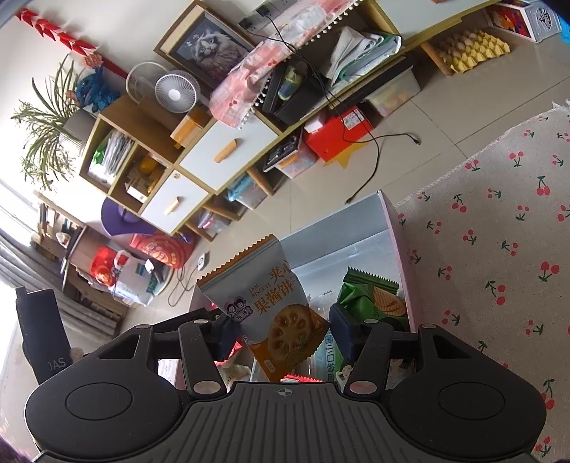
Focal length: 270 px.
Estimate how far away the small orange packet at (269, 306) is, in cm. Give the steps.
True span ≈ 3.5 cm
Edges: (240, 329), (300, 283)
Span in the image = sqrt((300 - 240)^2 + (329 - 283)^2) = 76 px
Distance from the camera = focal length * true span / span in the image = 270 * 3.5 / 76 = 12.4 cm
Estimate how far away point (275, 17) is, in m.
0.71
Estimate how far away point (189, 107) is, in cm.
88.5
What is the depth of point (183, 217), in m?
1.17
